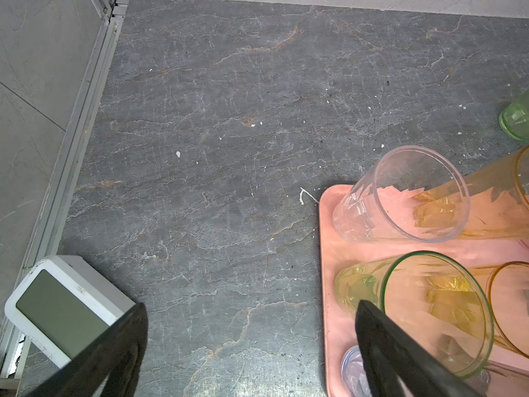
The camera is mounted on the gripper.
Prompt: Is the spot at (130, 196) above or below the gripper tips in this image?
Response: above

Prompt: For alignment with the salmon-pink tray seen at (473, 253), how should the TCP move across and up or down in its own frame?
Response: right: 12.5 inches; down: 5.2 inches

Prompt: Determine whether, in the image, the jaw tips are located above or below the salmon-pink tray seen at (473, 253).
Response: below

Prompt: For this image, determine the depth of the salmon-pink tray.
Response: 12.6 inches

